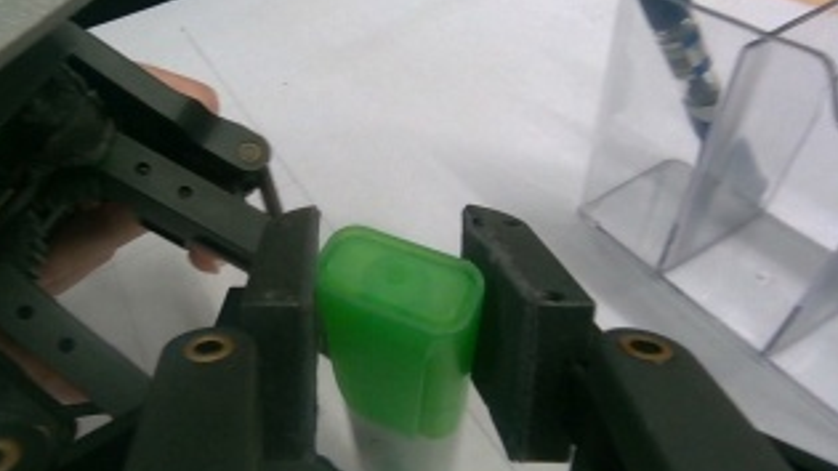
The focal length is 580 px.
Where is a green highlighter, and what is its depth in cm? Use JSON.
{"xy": [400, 291], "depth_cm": 8.4}
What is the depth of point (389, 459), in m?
0.115
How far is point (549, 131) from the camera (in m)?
0.278
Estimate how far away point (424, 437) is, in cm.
10.0
